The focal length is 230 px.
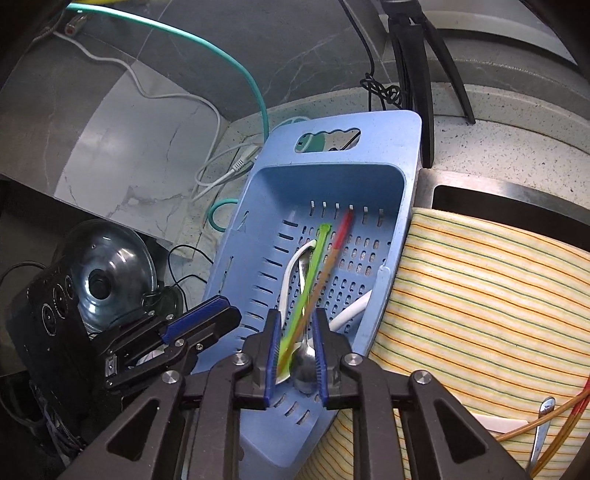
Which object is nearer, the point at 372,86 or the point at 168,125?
the point at 372,86

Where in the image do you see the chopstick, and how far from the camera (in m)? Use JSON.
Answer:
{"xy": [333, 251], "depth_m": 0.240}

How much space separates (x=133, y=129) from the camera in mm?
282

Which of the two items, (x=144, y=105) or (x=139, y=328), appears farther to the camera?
(x=144, y=105)

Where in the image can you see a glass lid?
[107,273]

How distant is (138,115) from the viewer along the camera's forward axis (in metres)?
0.278

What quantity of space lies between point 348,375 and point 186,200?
43.9 cm

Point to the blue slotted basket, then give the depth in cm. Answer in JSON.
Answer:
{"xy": [401, 147], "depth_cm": 14.6}

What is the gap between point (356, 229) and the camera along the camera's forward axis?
0.234 metres

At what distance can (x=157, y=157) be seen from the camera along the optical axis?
1.108 feet

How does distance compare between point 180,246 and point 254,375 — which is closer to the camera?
point 254,375

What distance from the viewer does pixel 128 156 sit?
29.3 cm

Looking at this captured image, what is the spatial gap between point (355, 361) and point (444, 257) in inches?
4.96

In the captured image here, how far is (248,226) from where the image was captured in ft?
0.832

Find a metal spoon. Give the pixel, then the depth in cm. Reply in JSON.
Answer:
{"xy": [305, 363], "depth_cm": 20.1}

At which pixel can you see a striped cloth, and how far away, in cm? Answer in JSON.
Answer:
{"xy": [479, 295], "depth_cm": 12.8}

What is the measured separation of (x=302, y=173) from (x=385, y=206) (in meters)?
0.088

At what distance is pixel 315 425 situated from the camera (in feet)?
0.412

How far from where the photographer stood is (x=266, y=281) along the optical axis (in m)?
0.279

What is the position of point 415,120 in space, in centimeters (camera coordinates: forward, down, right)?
(14.3, -11.1, 9.7)

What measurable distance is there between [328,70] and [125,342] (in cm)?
37.6

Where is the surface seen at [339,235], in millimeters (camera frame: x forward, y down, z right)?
(240, -23, 46)
